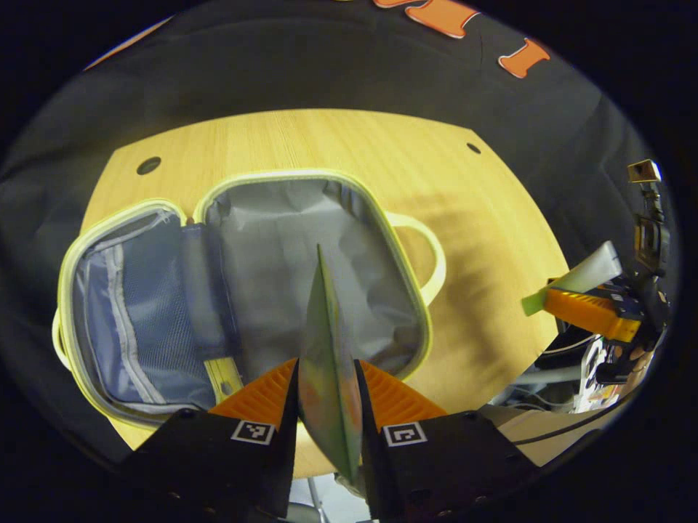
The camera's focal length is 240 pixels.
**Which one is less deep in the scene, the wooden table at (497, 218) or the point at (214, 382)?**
the point at (214, 382)

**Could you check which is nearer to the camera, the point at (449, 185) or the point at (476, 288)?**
the point at (476, 288)

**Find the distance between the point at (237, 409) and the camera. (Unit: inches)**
2.8 inches

